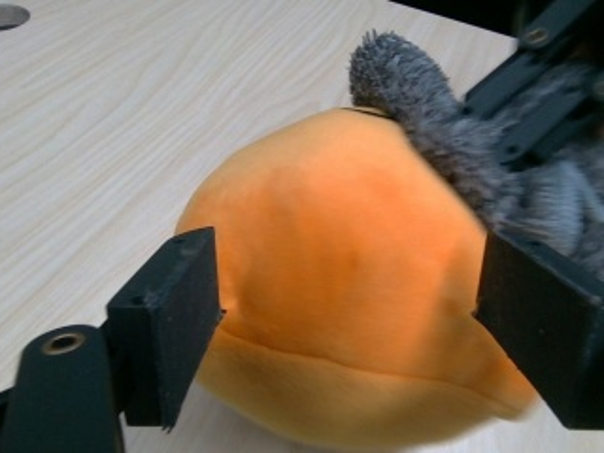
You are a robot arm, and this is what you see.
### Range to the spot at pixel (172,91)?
302 mm

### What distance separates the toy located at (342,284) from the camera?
112 mm

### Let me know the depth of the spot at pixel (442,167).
134 mm

